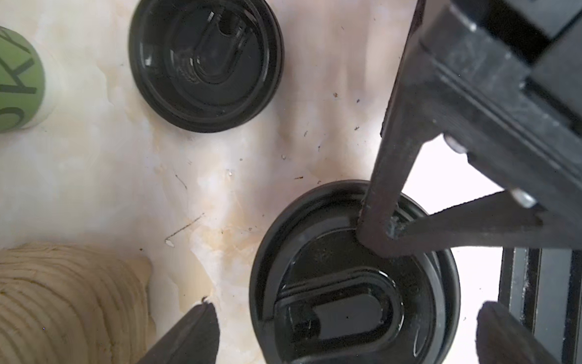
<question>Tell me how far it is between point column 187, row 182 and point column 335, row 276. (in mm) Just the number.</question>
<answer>154</answer>
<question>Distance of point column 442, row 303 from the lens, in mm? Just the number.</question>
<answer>128</answer>
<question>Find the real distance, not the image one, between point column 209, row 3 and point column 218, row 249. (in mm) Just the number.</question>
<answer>157</answer>
